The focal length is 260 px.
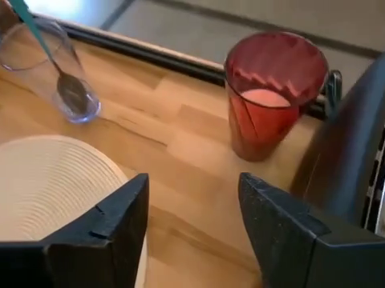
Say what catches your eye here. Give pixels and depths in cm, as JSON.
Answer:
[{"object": "teal-handled spoon", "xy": [40, 44], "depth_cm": 32.3}]

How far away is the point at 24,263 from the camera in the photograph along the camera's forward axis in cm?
3.3

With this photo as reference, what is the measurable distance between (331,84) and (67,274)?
416 mm

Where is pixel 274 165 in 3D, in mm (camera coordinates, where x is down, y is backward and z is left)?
(29, -365, -111)

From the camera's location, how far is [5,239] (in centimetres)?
35.1

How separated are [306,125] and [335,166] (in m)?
0.184

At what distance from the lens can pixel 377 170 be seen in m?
0.175

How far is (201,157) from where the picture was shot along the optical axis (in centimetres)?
38.1

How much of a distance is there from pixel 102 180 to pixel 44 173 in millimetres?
99

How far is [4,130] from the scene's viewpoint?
43.9 cm

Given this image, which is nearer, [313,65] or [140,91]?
[313,65]

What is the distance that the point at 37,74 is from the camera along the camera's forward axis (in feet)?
1.028

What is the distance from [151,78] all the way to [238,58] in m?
0.229

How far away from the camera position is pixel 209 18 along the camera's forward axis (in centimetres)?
170.5

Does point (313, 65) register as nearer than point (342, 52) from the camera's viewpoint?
Yes

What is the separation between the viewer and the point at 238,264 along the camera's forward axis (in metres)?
0.316

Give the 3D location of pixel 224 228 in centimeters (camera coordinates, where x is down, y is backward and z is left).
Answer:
(10.8, -33.6, -4.0)

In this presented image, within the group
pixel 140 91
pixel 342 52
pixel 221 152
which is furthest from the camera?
pixel 342 52
